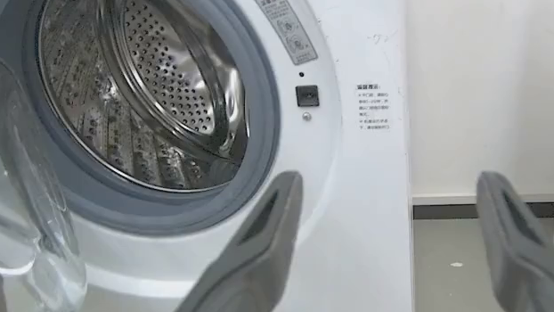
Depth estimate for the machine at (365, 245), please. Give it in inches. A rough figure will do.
19 in
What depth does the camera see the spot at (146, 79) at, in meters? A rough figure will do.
0.90 m
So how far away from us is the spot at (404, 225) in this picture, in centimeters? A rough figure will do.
46 cm
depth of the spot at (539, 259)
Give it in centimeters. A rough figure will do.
8 cm
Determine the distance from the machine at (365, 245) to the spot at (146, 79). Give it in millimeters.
589 mm
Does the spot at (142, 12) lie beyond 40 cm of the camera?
yes
